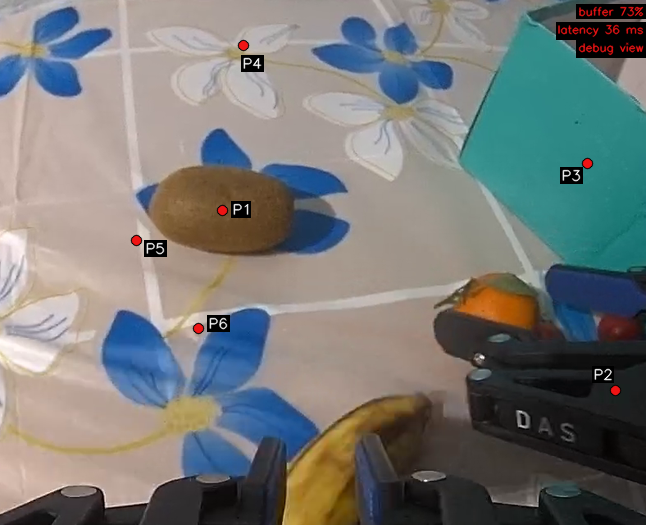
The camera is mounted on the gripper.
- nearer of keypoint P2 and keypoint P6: Keypoint P2.
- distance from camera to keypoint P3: 29.6 centimeters.
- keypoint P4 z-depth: 40.9 centimeters.
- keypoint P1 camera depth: 27.4 centimeters.
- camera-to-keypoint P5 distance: 29.5 centimeters.
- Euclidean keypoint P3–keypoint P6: 21.1 centimeters.
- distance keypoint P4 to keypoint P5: 18.5 centimeters.
